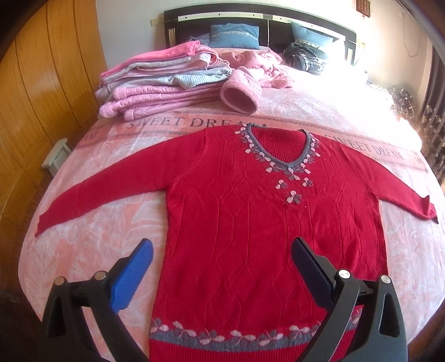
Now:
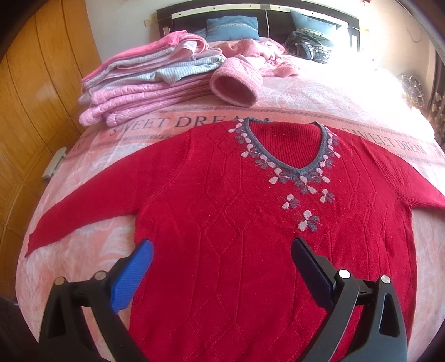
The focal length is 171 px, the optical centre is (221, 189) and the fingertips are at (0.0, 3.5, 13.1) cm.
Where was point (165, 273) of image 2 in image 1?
[193, 231]
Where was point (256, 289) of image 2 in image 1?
[260, 239]
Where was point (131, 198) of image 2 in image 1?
[159, 178]
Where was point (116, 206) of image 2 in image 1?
[145, 184]
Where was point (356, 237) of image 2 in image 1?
[330, 211]
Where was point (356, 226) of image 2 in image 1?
[330, 203]
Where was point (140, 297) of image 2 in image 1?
[172, 250]
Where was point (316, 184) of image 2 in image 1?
[300, 174]
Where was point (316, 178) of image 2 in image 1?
[300, 170]
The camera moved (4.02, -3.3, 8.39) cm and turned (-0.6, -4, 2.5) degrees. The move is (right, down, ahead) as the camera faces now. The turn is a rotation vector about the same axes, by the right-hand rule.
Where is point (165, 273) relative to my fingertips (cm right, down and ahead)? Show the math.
Same point in image 1: (193, 231)
Lens distortion: too large to triangulate
Estimated depth ≈ 16.7 cm
Right of the camera ≈ -6.3 cm
Down from the camera ≈ 9.4 cm
Offset = (right, down, depth) - fingertips = (-6.3, 9.4, 16.7) - (0.0, 3.5, 13.1) = (-6.3, 5.9, 3.6) cm
Between the fingers? no
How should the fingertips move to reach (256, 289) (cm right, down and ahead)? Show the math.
Same point in image 1: (260, 239)
Lens distortion: too large to triangulate
Estimated depth ≈ 14.9 cm
Right of the camera ≈ 3.5 cm
Down from the camera ≈ 10.1 cm
Offset = (right, down, depth) - fingertips = (3.5, 10.1, 14.9) - (0.0, 3.5, 13.1) = (3.5, 6.6, 1.8) cm
Between the fingers? no
